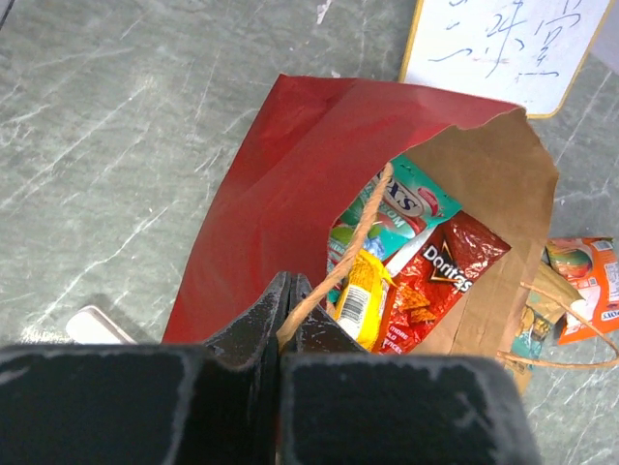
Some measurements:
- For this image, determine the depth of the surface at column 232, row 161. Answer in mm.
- 437 millimeters.
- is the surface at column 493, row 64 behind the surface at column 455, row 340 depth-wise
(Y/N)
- Y
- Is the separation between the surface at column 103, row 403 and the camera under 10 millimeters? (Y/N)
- N
